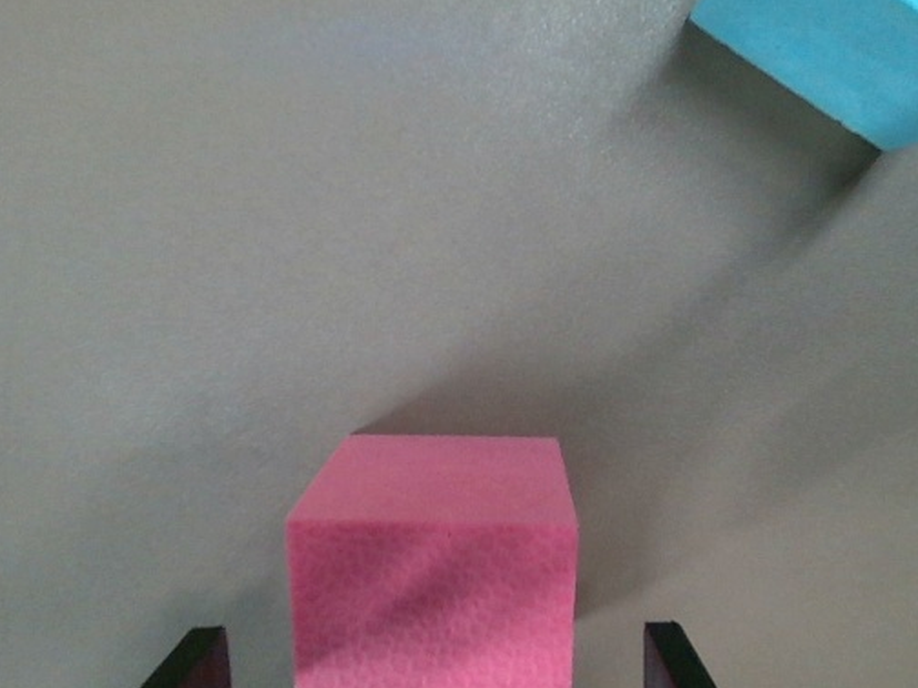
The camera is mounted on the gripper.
The side of the image the light-blue cube @ x=915, y=39 must move toward to reach the light pink block @ x=434, y=543 is the left.
The light pink block @ x=434, y=543 is the target; the vertical direction the light-blue cube @ x=915, y=39 needs to travel in the image is down.
